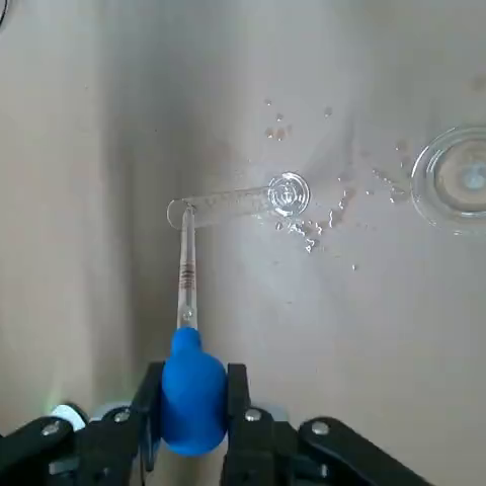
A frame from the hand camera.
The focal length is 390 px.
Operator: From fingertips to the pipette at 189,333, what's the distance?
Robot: Around 1.9 centimeters.
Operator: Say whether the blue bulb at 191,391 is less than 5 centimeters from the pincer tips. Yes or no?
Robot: Yes.
